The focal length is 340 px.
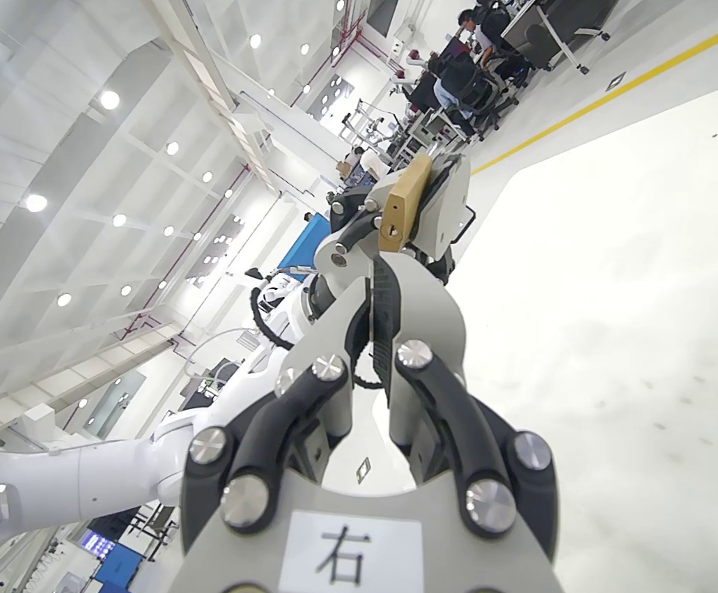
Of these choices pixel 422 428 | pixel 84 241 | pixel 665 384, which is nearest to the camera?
pixel 422 428

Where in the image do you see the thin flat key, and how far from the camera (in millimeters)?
(372, 304), 115 millimeters

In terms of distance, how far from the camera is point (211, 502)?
0.213ft

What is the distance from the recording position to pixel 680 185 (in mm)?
309

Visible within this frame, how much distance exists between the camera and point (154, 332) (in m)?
6.679

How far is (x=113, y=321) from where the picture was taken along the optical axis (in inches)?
246.01

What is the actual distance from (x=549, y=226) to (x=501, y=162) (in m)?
3.061

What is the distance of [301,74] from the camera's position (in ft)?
21.027

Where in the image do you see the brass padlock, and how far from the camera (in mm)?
(402, 207), 155 mm

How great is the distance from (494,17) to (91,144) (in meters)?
4.818

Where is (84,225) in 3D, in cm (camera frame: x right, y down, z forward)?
(-380.7, -97.9, 434.3)

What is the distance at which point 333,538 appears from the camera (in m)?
0.058

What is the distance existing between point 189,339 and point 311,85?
18.579ft

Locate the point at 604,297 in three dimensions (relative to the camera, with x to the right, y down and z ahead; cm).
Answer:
(24.3, 0.1, 32.6)

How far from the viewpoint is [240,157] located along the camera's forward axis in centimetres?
671.8

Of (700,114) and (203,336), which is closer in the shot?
(700,114)

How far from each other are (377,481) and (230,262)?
676.7 cm

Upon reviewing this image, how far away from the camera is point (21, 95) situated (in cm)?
267.1

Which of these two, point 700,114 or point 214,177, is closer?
point 700,114
